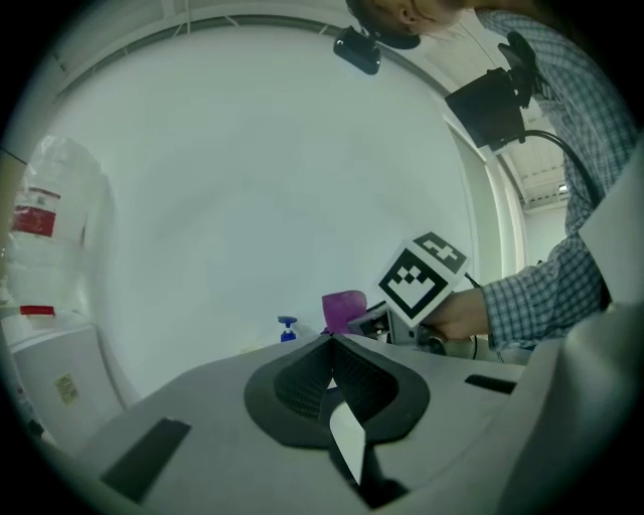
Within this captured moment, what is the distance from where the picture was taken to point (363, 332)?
0.207m

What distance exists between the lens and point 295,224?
0.354 metres

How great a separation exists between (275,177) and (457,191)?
876 mm

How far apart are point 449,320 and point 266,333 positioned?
0.338 meters

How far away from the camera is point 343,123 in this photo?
43.2cm

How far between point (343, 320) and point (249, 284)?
0.701 feet

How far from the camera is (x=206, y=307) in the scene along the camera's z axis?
27.6cm

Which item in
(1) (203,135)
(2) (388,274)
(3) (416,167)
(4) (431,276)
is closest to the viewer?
(4) (431,276)

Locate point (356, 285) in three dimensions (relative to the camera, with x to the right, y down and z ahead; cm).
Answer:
(8.2, 7.6, 38.5)

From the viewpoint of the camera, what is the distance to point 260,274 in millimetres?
320

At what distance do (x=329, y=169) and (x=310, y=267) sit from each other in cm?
27.8

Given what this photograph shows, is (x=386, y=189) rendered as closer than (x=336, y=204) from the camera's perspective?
No

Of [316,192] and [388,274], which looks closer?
[388,274]

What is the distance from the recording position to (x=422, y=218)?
1.606ft

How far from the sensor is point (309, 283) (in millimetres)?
350

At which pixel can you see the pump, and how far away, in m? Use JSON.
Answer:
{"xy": [289, 329], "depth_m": 0.316}

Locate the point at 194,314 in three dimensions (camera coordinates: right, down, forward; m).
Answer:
(-0.290, 0.130, 0.266)

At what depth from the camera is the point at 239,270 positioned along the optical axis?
12.12 inches
